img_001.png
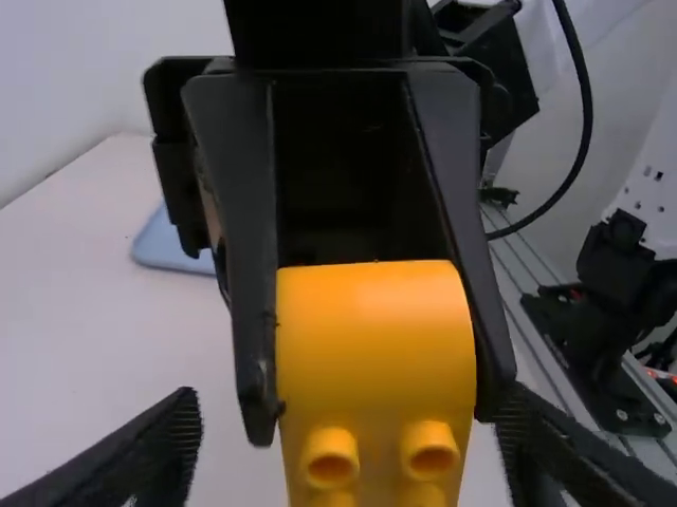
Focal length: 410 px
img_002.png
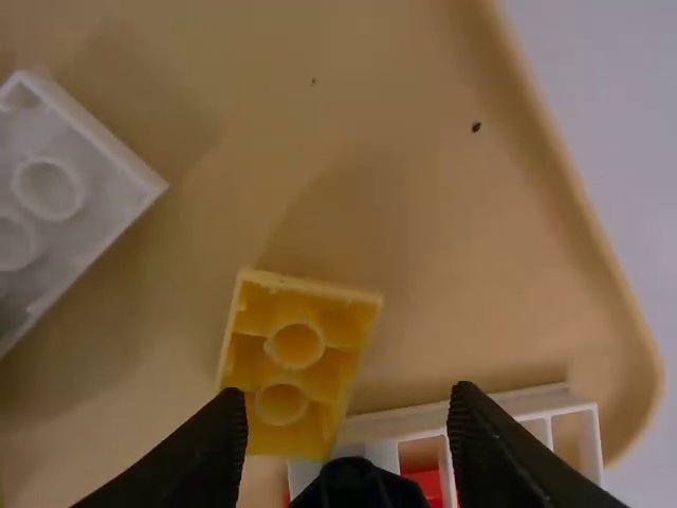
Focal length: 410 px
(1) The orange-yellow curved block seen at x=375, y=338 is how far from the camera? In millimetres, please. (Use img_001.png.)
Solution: Roughly 64 millimeters from the viewpoint.
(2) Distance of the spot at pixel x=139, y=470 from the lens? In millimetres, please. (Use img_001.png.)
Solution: 64 millimeters.
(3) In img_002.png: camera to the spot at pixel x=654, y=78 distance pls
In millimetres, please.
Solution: Looks like 109 millimeters.
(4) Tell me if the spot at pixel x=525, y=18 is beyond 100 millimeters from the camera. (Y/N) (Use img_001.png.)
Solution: Y
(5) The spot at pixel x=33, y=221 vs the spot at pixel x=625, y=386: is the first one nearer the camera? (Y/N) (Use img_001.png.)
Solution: N
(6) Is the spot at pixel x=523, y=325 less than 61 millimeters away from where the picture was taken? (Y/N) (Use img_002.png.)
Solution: N
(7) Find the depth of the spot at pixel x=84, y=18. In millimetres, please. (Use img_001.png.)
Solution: It's 662 millimeters away.
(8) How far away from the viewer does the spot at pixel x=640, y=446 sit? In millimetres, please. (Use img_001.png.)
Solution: That's 397 millimeters.
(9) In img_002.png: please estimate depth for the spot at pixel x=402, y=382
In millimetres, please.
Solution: About 127 millimeters from the camera.
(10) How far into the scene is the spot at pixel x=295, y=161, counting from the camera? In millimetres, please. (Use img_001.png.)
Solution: Maybe 117 millimeters.
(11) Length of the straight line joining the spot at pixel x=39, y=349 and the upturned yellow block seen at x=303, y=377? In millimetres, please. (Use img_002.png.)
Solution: roughly 72 millimeters
